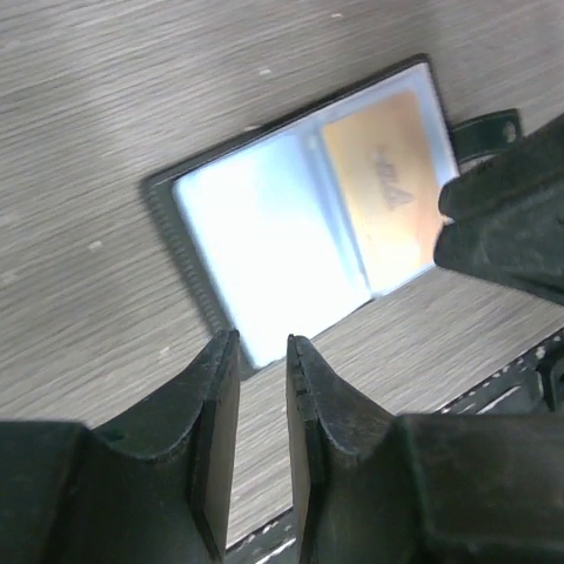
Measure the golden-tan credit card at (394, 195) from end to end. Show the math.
Physical size ≈ 8.7 cm
Opposite edges: (366, 108), (418, 271)
Size in pixels = √((418 - 366)² + (271 - 108)²) = 171 px
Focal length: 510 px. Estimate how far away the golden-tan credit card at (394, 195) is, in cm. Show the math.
Depth = focal length × physical size / size in pixels = 510 × 8.7 / 171 = 25.9 cm
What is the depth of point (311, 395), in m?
0.096
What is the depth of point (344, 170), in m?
0.237
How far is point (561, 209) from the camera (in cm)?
13.5
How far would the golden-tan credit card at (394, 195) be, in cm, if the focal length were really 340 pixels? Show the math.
Depth = focal length × physical size / size in pixels = 340 × 8.7 / 171 = 17.3 cm
